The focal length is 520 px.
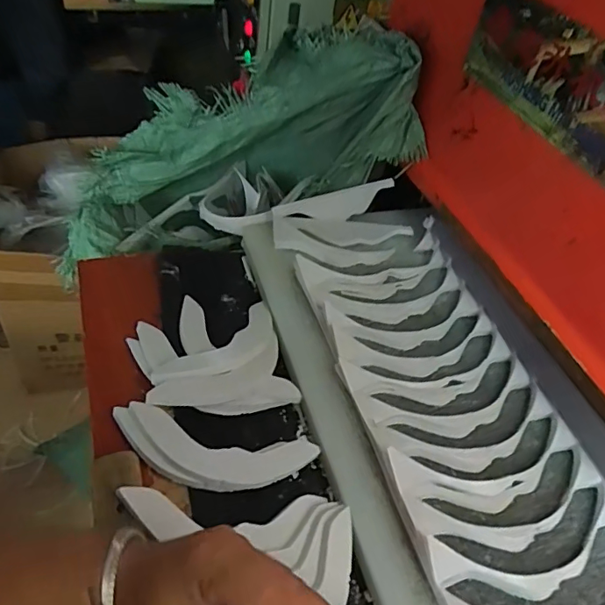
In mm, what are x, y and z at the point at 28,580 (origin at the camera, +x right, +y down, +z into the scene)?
(-166, 169, 314)

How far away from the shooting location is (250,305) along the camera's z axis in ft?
2.171

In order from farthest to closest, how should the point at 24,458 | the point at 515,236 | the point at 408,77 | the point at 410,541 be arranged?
the point at 24,458, the point at 408,77, the point at 515,236, the point at 410,541

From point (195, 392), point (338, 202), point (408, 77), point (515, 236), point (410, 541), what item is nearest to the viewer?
point (410, 541)

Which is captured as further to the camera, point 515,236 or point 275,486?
point 515,236

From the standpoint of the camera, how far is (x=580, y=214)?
1.695 feet

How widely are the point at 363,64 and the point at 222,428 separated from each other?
1.615 feet

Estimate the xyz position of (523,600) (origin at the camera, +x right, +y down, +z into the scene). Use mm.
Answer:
(187, 252, 439)

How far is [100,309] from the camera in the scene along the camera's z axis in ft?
2.027

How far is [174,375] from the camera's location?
53.0cm

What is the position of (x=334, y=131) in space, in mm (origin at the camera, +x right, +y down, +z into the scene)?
(50, -269, 813)

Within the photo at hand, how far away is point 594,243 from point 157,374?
1.491 feet

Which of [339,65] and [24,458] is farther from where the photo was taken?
[24,458]

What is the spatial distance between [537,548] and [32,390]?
1554mm

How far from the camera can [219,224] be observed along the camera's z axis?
77.8cm

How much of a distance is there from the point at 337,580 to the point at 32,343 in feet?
4.150

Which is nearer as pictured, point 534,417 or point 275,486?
point 275,486

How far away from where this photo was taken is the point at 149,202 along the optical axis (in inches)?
35.15

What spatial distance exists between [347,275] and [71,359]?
1097 mm

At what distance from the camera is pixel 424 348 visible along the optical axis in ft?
2.023

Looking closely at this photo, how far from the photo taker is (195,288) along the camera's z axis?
2.184ft

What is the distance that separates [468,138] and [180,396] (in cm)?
48.1

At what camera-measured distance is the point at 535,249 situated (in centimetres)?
58.5
